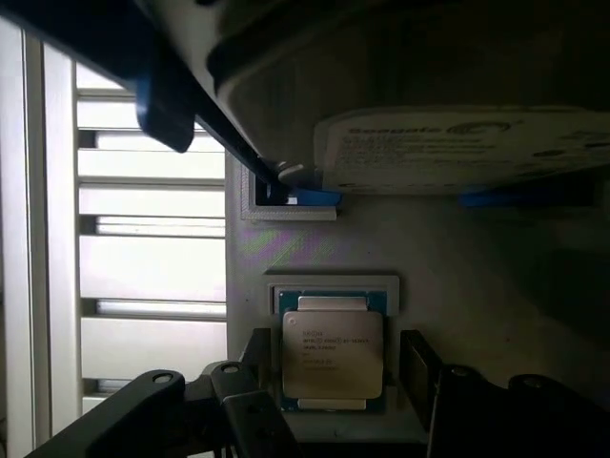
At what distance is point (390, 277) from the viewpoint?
156mm

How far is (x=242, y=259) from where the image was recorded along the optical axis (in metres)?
0.167

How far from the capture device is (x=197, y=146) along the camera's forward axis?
6.75 inches

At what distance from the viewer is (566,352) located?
16.4 centimetres

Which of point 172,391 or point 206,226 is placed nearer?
point 172,391

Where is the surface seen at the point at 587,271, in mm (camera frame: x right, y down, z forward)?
(123, 16, 161)

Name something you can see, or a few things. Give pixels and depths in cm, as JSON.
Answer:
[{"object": "cpu", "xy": [332, 353], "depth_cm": 15.4}, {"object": "grey holder", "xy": [334, 283], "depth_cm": 15.8}]

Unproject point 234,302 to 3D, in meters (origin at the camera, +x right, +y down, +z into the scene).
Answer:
(-0.031, 0.031, 0.169)

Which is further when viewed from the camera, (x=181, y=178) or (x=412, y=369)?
(x=181, y=178)

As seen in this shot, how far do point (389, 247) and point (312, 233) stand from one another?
0.034m

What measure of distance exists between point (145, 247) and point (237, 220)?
0.048 m

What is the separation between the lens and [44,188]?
0.178m

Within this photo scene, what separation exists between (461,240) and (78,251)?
177 mm

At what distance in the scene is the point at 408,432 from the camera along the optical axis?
17.0cm

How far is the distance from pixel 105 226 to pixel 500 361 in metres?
0.192

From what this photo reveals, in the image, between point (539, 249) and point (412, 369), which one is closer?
point (412, 369)

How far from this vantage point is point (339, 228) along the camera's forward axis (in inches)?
6.48

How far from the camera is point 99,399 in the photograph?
0.590ft
